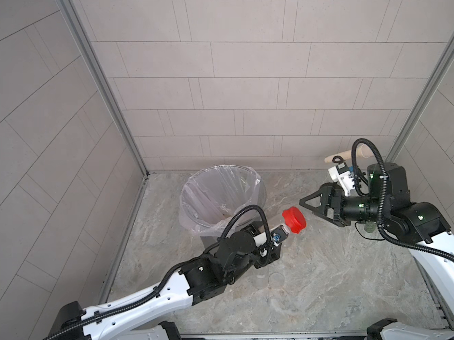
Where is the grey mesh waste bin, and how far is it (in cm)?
(210, 197), 89.5 cm
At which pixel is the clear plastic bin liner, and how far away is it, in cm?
(210, 197), 88.9 cm
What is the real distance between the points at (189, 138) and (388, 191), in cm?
87.3
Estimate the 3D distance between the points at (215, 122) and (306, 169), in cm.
50.4
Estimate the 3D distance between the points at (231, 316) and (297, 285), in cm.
24.4
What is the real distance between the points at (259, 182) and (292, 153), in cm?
44.0
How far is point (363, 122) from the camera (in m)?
1.057
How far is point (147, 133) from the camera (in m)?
1.100
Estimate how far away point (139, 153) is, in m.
1.162
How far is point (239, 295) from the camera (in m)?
0.849
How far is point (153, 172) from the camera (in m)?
1.240
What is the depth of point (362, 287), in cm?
87.0
